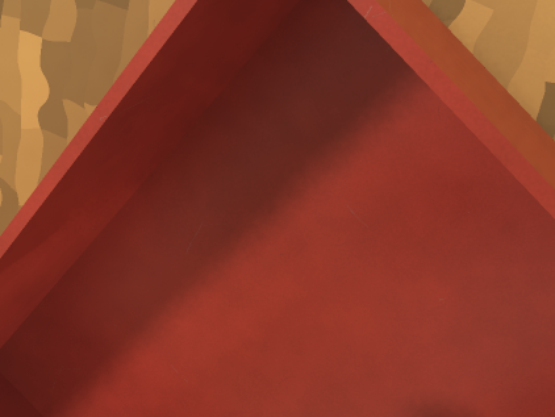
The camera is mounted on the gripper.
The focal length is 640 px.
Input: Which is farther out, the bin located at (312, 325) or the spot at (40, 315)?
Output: The spot at (40, 315) is further away.
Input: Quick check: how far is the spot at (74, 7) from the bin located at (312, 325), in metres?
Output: It's about 0.150 m.
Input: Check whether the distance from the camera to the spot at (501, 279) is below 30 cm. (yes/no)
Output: Yes
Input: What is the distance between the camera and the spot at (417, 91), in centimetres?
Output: Roughly 21.2 cm.
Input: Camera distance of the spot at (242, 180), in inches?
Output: The depth is 9.4 in.
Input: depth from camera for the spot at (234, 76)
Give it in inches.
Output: It's 9.0 in away.
